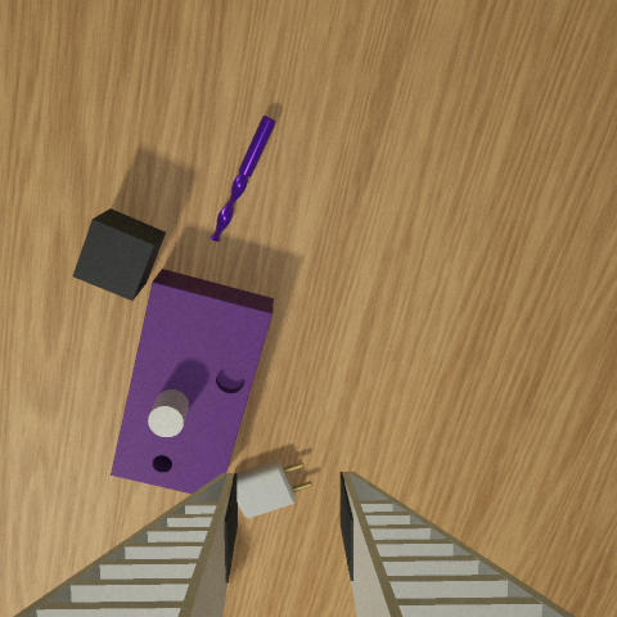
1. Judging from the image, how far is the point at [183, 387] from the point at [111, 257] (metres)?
about 0.103 m
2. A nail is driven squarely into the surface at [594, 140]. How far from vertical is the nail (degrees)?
about 0°
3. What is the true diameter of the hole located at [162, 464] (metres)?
about 0.015 m
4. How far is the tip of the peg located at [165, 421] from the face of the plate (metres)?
about 0.025 m
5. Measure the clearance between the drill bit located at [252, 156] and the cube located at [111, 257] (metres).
about 0.031 m
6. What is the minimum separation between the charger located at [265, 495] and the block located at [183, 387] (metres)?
about 0.006 m
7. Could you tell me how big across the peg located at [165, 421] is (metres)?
about 0.023 m
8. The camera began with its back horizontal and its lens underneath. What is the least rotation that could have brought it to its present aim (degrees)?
about 19°
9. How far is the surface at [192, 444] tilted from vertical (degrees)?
about 90°
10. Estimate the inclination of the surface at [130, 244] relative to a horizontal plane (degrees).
about 1°
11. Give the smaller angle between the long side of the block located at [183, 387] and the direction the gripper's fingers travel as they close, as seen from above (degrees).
about 74°
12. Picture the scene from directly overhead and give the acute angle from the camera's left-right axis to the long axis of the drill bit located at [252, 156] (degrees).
about 63°
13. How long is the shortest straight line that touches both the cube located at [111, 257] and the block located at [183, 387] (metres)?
about 0.006 m
